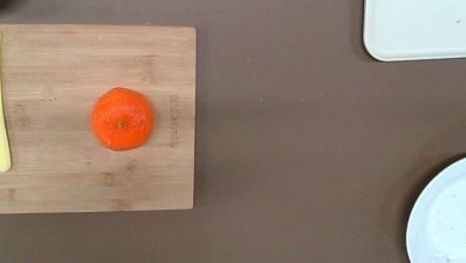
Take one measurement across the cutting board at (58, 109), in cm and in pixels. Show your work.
Physical span ≈ 23.8 cm
Edges: (58, 24), (58, 212)
Apparent span = 212 − 24 = 188 px
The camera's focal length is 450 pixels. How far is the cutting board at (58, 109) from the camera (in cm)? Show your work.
Distance = focal length × physical span ÷ apparent span = 450 × 23.8 ÷ 188 = 57.0 cm
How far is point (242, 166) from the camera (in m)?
0.607
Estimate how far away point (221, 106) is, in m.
0.585
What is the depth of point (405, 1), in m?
0.579
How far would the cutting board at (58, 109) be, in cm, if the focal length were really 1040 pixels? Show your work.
Distance = focal length × physical span ÷ apparent span = 1040 × 23.8 ÷ 188 = 131.7 cm
